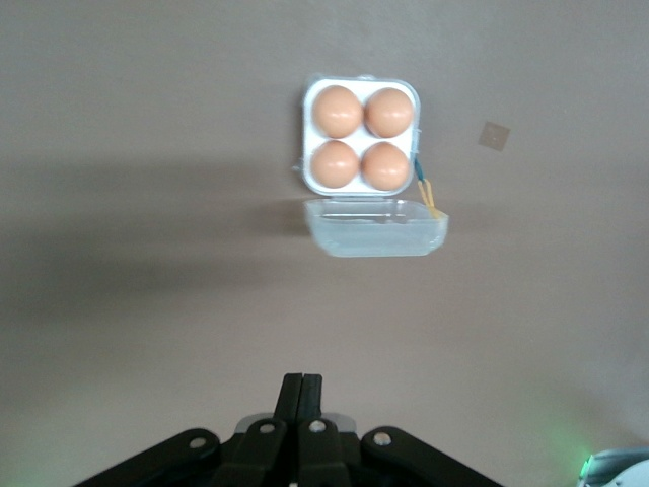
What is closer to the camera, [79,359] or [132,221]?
[132,221]

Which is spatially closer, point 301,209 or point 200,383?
point 301,209

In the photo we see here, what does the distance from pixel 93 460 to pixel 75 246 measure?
0.908 feet

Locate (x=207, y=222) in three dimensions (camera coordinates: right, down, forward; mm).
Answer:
(-118, -25, 386)

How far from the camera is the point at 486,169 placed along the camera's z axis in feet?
1.348

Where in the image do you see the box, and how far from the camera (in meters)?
(305, 137), 0.343 meters

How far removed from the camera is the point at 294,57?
0.345 metres

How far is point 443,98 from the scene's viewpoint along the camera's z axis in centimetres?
37.8

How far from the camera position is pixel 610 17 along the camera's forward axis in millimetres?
373

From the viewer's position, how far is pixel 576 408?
56.1 centimetres

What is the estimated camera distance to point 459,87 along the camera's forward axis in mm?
376

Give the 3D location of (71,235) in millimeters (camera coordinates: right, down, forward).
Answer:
(-244, -11, 371)

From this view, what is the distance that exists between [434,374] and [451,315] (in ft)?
0.286

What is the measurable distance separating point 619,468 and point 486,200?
21.09 inches

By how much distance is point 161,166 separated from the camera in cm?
36.2

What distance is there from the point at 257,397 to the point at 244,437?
1.258 feet

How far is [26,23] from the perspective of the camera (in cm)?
30.9

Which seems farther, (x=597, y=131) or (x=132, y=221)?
(x=597, y=131)
